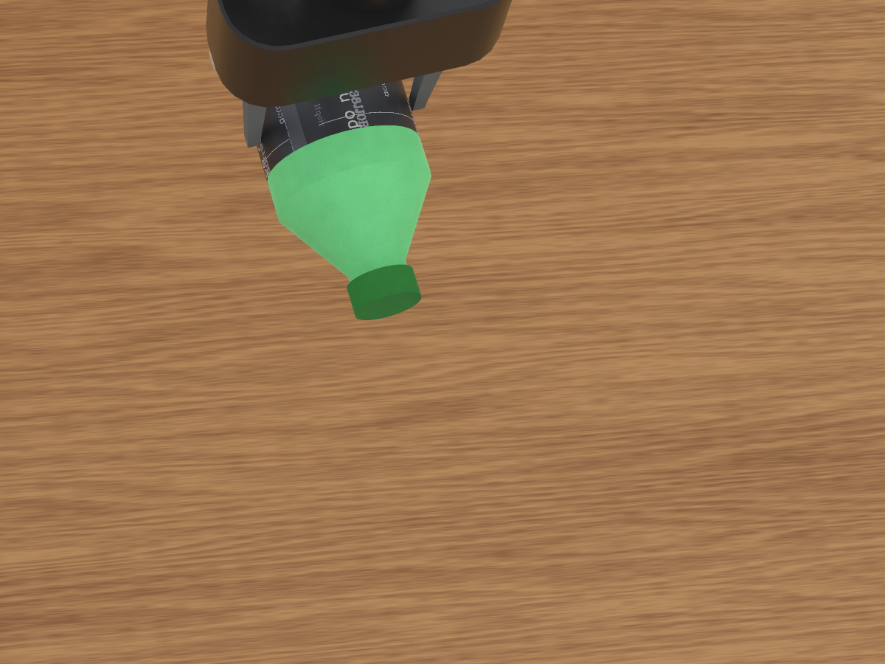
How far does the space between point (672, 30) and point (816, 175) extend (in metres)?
0.172

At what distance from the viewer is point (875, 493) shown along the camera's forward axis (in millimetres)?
1880

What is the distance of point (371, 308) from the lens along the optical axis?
1.012 metres

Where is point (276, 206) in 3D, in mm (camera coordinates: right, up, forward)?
(-72, 55, 1022)

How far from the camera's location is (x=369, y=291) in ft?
3.298

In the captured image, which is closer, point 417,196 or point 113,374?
point 417,196

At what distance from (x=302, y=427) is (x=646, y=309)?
0.974 feet

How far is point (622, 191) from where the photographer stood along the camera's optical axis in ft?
6.345

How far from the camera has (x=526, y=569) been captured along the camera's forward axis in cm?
182.2

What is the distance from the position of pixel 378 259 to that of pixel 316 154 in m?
0.052

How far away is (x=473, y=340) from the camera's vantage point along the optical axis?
6.154 ft

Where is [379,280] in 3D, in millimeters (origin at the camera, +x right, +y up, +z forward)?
(-27, 22, 1005)

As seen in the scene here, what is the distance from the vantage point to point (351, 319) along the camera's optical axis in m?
1.868

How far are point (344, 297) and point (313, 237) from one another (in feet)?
2.810

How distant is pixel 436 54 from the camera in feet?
3.037

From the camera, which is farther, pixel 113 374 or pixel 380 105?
pixel 113 374

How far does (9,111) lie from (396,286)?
3.122 ft

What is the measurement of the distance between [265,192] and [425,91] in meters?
0.879

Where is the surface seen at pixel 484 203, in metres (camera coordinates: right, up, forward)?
(0.034, 0.105, 1.914)

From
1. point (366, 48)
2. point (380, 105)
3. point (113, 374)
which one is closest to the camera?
point (366, 48)

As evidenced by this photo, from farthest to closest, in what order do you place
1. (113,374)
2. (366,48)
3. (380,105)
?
(113,374) → (380,105) → (366,48)

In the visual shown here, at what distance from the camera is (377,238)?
100.8 cm
